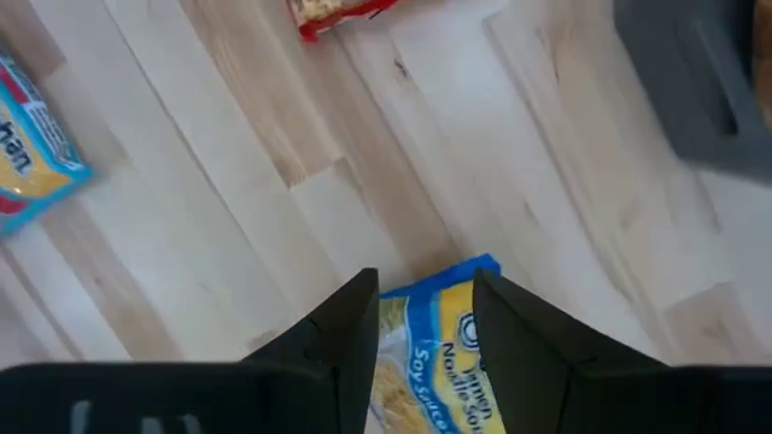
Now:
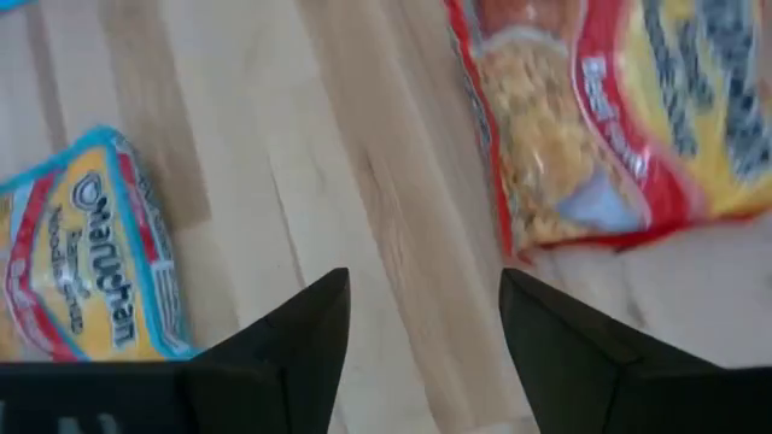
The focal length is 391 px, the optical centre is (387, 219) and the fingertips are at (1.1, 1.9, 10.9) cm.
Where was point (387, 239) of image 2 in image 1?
[217, 48]
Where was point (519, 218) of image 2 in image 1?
[294, 2]
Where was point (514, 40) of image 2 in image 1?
out of view
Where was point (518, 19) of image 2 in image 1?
out of view
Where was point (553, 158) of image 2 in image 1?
out of view
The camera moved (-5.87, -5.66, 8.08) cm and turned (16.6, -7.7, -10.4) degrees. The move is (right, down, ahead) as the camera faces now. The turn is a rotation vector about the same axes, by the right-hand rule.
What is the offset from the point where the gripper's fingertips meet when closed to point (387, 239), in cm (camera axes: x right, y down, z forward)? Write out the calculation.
Match in image 1: (217, 48)
Lens distortion: small
Without the rotation = (217, 48) rotated by (-16.6, 7.7, 10.4) degrees = (307, 155)
Disparity in y = 155 − 239 = -84 px
Pixels from centre = 155 − 219 = -64 px
Depth = (focal length × move down − pixels from centre × move ahead) / disparity = (391 × (-5.66) − (-64) × 8.08) / (-84) = (-2213.06 − (-517.12)) / (-84) = -1695.94 / (-84) = 20.2 cm
Right of the camera = (x − centre x) × depth / focal length = (387 − 387) × 20.2 / 391 = 0.0 cm
Down from the camera = (y − centre y) × depth / focal length = (239 − 219) × 20.2 / 391 = 1.0 cm
Offset = (right, down, depth) − fingertips = (0.0, 1.0, 20.2) − (1.1, 1.9, 10.9) = (-1.1, -0.9, 9.3) cm
Between the fingers? no
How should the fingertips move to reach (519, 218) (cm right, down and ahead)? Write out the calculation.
Match in image 1: (294, 2)
Lens distortion: small
Without the rotation = (294, 2) rotated by (-16.6, 7.7, 10.4) degrees = (381, 128)
Disparity in x = 381 − 519 = -138 px
Pixels from centre = 381 − 387 = -6 px
Depth = (focal length × move right − pixels from centre × move ahead) / disparity = (391 × (-5.87) − (-6) × 8.08) / (-138) = (-2295.17 − (-48.48)) / (-138) = -2246.69 / (-138) = 16.3 cm
Right of the camera = (x − centre x) × depth / focal length = (519 − 387) × 16.3 / 391 = 5.5 cm
Down from the camera = (y − centre y) × depth / focal length = (218 − 219) × 16.3 / 391 = 0.0 cm
Offset = (right, down, depth) − fingertips = (5.5, 0.0, 16.3) − (1.1, 1.9, 10.9) = (4.4, -1.9, 5.4) cm
Between the fingers? no
